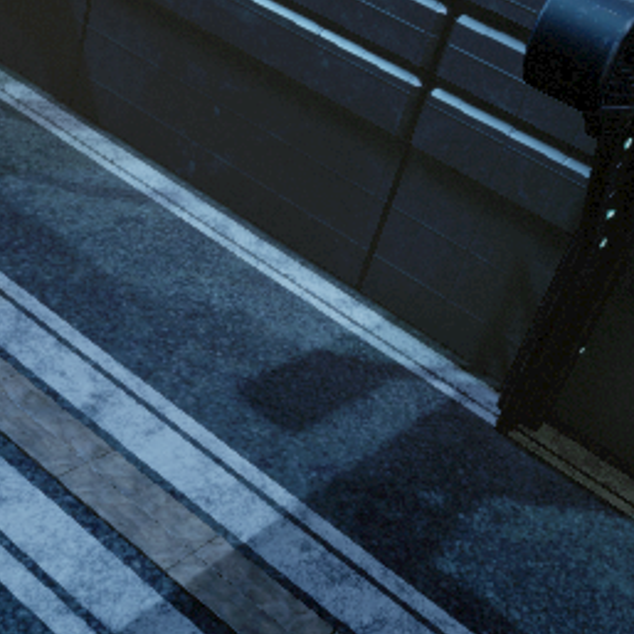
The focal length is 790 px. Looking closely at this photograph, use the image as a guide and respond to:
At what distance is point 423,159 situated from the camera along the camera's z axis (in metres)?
9.96

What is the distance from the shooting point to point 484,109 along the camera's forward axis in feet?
30.4

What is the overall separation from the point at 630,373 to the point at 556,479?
5.10 feet

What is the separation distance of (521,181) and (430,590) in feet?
15.3

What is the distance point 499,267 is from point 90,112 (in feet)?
24.4

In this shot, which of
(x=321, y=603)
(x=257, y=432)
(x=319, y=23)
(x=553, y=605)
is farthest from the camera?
(x=319, y=23)

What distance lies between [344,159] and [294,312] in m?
2.20

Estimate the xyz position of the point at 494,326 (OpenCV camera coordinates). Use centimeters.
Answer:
(232, 12, 990)

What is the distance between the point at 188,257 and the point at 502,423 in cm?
453

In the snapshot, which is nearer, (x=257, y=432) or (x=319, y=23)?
(x=257, y=432)

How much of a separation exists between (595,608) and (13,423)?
5.37 metres

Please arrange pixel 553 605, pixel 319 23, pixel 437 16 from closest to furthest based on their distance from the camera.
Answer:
pixel 553 605 → pixel 437 16 → pixel 319 23

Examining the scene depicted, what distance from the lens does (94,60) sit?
43.3ft

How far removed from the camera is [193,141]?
12339 millimetres

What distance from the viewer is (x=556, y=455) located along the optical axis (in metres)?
9.06

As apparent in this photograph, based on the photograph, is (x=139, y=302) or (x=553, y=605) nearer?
(x=553, y=605)

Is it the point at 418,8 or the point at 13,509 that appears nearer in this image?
the point at 13,509

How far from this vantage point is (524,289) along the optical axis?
9.50 m

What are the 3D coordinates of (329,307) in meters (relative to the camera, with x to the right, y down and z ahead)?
(0.25, -0.15, 10.61)

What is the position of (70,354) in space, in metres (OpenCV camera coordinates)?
(-2.26, 0.33, 8.46)

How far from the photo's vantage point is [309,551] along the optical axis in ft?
22.9

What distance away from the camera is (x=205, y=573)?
654 cm

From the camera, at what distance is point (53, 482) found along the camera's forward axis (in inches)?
277
